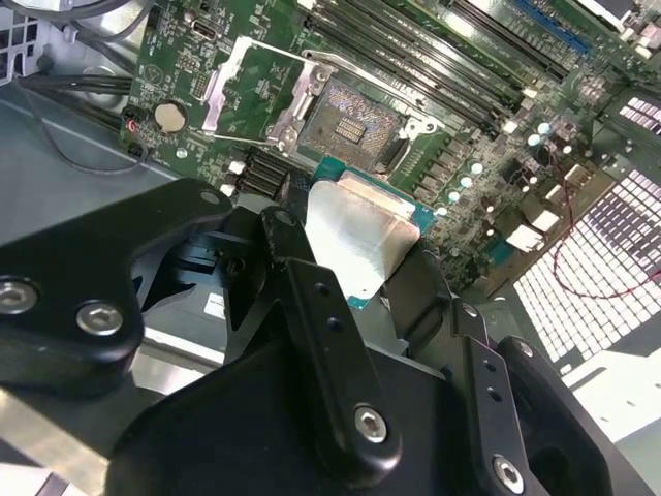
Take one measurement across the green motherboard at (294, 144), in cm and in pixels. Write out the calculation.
Real span ≈ 33.3 cm
Edges: (124, 144), (591, 144)
Apparent span = 591 − 124 = 467 px
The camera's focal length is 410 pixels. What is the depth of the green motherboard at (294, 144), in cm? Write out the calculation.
Depth = focal length × real span ÷ apparent span = 410 × 33.3 ÷ 467 = 29.2 cm
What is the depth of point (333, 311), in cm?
8.1
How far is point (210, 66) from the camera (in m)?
0.265
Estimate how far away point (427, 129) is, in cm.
28.3
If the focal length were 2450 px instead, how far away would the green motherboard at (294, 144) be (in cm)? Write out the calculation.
Depth = focal length × real span ÷ apparent span = 2450 × 33.3 ÷ 467 = 174.7 cm
